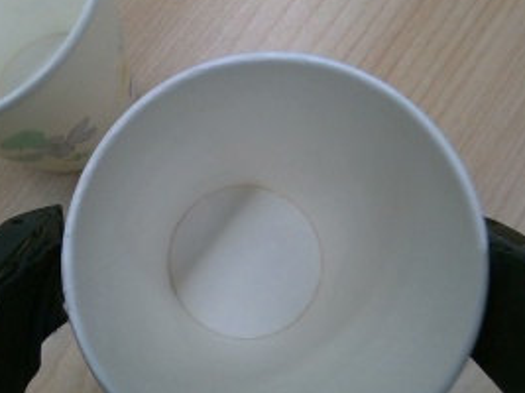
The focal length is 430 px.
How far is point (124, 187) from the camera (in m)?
0.087
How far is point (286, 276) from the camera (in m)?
0.149
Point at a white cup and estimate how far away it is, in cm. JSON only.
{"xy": [274, 258], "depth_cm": 15.1}
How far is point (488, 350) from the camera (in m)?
0.076
